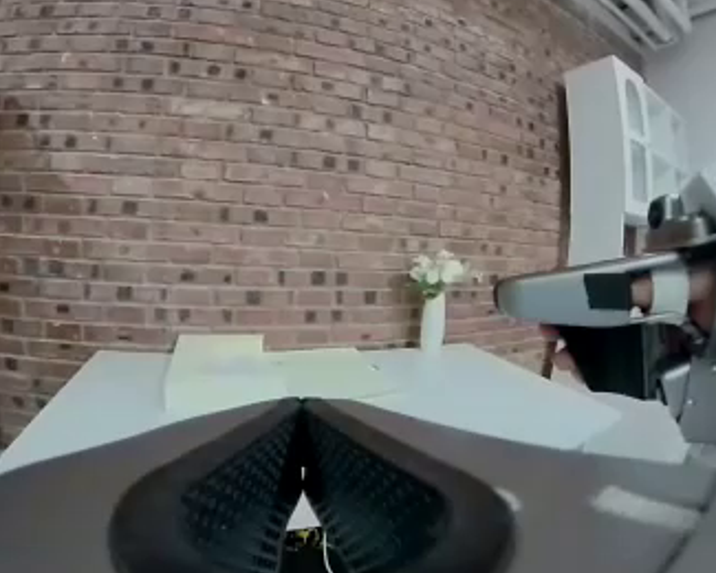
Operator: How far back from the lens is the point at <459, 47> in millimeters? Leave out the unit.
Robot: 1109
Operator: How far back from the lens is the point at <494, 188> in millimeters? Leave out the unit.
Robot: 1259
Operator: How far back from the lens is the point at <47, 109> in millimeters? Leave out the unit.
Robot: 590
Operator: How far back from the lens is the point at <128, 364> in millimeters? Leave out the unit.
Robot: 736
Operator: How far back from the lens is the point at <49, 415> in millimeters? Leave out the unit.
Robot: 454
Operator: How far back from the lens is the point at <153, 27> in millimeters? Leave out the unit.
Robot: 667
